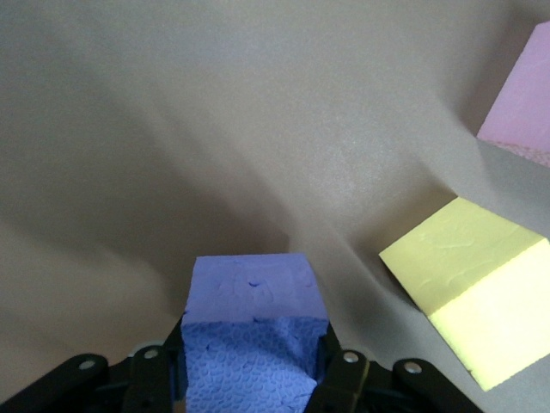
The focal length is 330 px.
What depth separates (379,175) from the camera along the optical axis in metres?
0.190

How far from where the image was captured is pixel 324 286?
0.210 metres

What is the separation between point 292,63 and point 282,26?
0.058 ft

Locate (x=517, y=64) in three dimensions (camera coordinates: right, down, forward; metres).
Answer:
(0.127, -0.077, 0.174)

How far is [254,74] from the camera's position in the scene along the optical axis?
0.169m

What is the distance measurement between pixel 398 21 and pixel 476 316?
0.480ft

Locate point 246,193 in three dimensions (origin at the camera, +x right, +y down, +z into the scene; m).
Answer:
(-0.018, -0.010, 0.188)

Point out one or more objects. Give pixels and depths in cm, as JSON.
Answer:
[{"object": "purple block", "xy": [526, 103], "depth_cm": 16.1}]

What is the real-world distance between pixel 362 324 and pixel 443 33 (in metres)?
0.177

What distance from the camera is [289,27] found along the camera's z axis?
163 mm

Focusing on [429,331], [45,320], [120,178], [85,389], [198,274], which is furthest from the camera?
[429,331]

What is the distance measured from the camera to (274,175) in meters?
0.186

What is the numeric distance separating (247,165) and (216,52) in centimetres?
5.9

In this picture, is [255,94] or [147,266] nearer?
[255,94]

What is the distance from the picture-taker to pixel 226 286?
5.69 inches

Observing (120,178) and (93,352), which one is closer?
(120,178)

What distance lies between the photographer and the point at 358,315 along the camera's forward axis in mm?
219

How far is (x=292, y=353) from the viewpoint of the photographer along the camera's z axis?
131 millimetres
